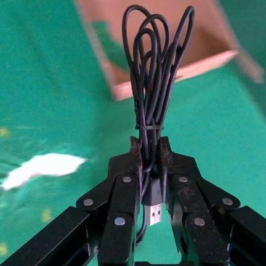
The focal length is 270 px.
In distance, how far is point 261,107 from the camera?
0.411m

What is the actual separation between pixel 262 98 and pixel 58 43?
0.314 metres

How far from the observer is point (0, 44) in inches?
14.57

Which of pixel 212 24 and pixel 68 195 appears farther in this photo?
pixel 212 24

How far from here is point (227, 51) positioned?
0.401 meters

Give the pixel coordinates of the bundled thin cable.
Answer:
(155, 71)

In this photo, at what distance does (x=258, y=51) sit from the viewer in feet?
1.434

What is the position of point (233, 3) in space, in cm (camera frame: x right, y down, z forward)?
(16.9, -21.8, 45.6)

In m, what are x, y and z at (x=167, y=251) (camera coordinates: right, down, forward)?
(0.044, 0.151, 0.336)

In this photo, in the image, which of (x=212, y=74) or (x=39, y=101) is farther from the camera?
(x=212, y=74)

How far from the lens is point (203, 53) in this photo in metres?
0.414

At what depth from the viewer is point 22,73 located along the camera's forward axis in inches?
14.35

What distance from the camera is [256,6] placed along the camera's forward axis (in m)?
0.463

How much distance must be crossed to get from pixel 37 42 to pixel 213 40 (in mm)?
263

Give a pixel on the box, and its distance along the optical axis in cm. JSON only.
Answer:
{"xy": [207, 60], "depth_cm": 38.0}

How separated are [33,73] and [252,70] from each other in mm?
329

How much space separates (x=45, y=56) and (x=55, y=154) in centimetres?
13.9

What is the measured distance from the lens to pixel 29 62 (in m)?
0.370
